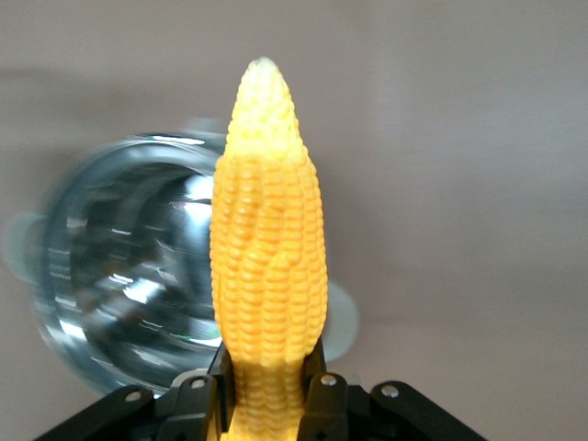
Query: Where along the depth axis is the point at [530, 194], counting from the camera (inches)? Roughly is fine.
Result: 14 in.
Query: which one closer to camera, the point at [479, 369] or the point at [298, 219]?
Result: The point at [298, 219].
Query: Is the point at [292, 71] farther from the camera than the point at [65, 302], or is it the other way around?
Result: The point at [292, 71].
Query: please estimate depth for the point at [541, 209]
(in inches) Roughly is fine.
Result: 14 in.
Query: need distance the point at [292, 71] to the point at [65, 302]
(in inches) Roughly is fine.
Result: 12 in.
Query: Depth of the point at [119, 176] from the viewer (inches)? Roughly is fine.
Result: 12 in.
